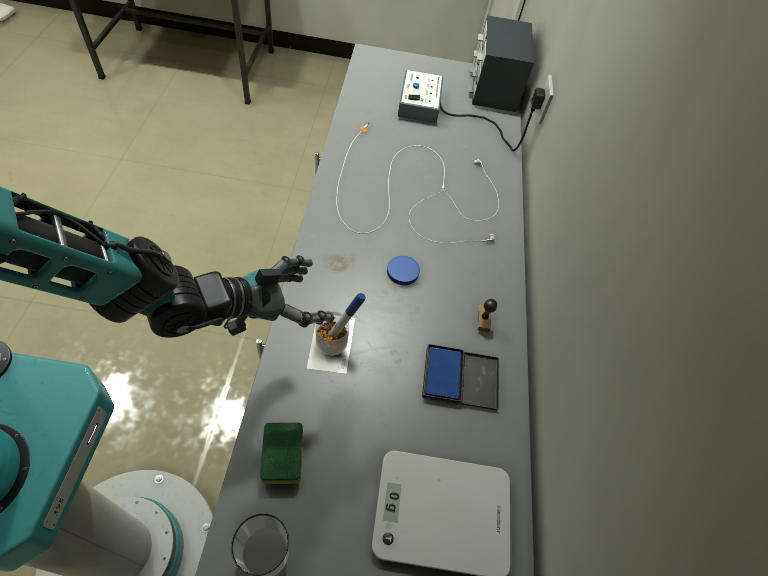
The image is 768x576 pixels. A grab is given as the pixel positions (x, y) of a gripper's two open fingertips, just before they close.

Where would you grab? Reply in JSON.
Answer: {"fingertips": [[383, 267], [423, 276]]}

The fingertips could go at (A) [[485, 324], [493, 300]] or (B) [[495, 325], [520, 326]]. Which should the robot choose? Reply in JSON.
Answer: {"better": "A", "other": "misses"}

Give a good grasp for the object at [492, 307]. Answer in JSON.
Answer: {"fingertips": [[474, 311], [499, 313]]}

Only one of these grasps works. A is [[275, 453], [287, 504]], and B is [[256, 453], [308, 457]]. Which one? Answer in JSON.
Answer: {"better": "B", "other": "finger_hits_object"}

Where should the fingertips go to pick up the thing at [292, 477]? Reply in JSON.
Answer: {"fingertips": [[257, 455], [308, 454]]}

